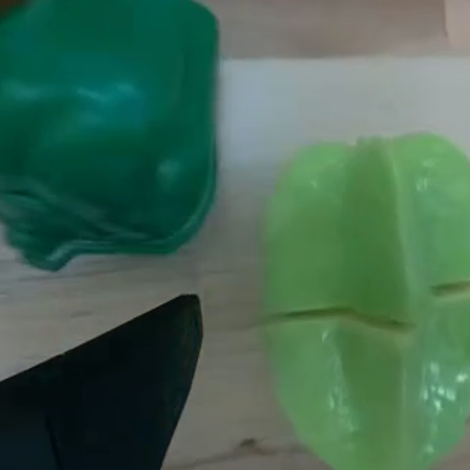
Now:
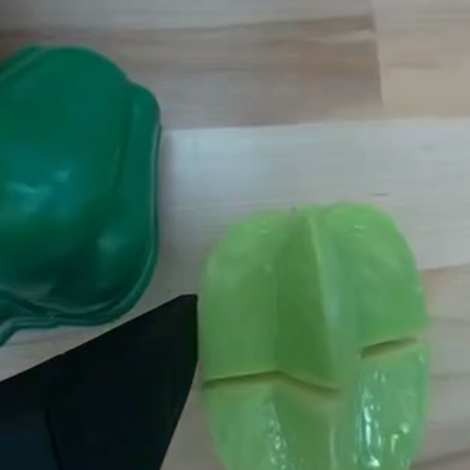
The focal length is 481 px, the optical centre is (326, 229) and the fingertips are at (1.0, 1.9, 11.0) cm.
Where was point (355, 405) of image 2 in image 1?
[423, 348]
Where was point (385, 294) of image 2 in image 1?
[457, 233]
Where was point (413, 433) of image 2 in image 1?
out of view
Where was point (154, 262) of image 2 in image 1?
[213, 191]
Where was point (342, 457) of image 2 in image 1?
[407, 400]
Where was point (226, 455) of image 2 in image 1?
[286, 396]
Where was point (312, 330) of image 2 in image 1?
[386, 261]
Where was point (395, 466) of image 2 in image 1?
[455, 414]
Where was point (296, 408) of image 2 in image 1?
[361, 348]
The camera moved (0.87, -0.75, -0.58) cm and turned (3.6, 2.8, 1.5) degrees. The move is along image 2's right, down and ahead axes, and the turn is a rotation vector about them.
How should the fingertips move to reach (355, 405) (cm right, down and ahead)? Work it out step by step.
Match in image 1: (423, 348)
Lens distortion: small
Without the rotation = (423, 348) rotated by (-3.6, -2.8, -1.5) degrees = (404, 377)
Disparity in x = 404 - 355 = 49 px
Pixels from centre = 404 - 326 = 78 px
Depth = (focal length × move right - pixels from centre × move ahead) / disparity = (481 × 0.87 - 78 × (-0.58)) / 49 = (418.47 - (-45.24)) / 49 = 463.71 / 49 = 9.5 cm
Right of the camera = (x - centre x) × depth / focal length = (355 - 326) × 9.5 / 481 = 0.6 cm
Down from the camera = (y - centre y) × depth / focal length = (405 - 229) × 9.5 / 481 = 3.5 cm
From the fingertips = (right, down, depth) - fingertips = (0.6, 3.5, 9.5) - (1.0, 1.9, 11.0) = (-0.4, 1.6, -1.5) cm
Between the fingers? yes
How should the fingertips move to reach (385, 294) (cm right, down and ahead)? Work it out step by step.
Match in image 1: (457, 233)
Lens distortion: small
Without the rotation = (457, 233) rotated by (-3.6, -2.8, -1.5) degrees = (433, 260)
Disparity in x = 433 - 385 = 48 px
Pixels from centre = 433 - 326 = 107 px
Depth = (focal length × move right - pixels from centre × move ahead) / disparity = (481 × 0.87 - 107 × (-0.58)) / 48 = (418.47 - (-62.06)) / 48 = 480.53 / 48 = 10.0 cm
Right of the camera = (x - centre x) × depth / focal length = (385 - 326) × 10.0 / 481 = 1.2 cm
Down from the camera = (y - centre y) × depth / focal length = (294 - 229) × 10.0 / 481 = 1.4 cm
From the fingertips = (right, down, depth) - fingertips = (1.2, 1.4, 10.0) - (1.0, 1.9, 11.0) = (0.2, -0.5, -1.0) cm
Between the fingers? yes
